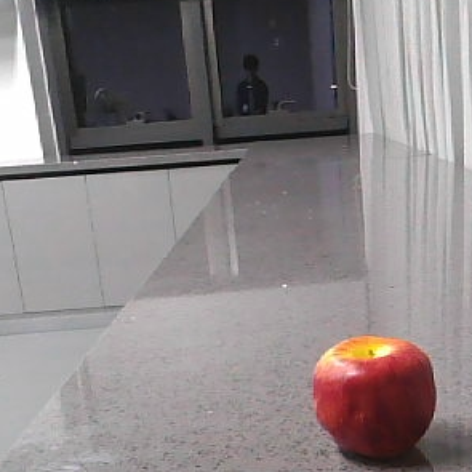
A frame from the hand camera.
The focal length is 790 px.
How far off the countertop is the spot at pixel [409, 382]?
5.1 cm.
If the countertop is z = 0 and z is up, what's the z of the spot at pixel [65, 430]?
0.0 cm.
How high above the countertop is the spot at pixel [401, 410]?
3.6 cm.
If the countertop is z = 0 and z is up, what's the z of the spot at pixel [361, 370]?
5.9 cm.
